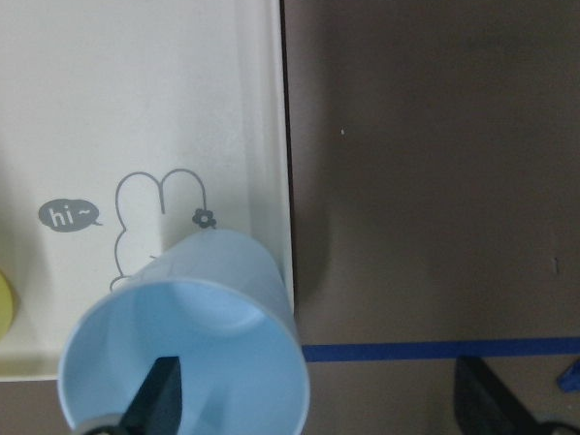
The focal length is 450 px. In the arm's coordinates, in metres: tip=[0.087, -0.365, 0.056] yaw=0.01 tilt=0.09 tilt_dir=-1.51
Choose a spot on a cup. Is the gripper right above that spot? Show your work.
Cup: pixel (209, 304)
Where the gripper would land: (313, 295)
Error right in the picture ≈ -0.050 m
Error up in the picture ≈ -0.001 m
Picture right, in the arm's axes = (cos(yaw), sin(yaw)) = (cos(0.01), sin(0.01)) = (1.000, 0.010)
Picture up, in the arm's axes = (-sin(yaw), cos(yaw)) = (-0.010, 1.000)
Move = error right × picture right + error up × picture up = -0.050 × (1.000, 0.010) + (-0.001) × (-0.010, 1.000) = (-0.050, -0.002) m
New position = tip + move = (0.087, -0.365) + (-0.050, -0.002) = (0.037, -0.367) m
Length of the move = √((-0.050)² + (-0.002)²) = 0.050 m
Lined up (within 0.02 m)? 0.050 ≥ 0.02, so no
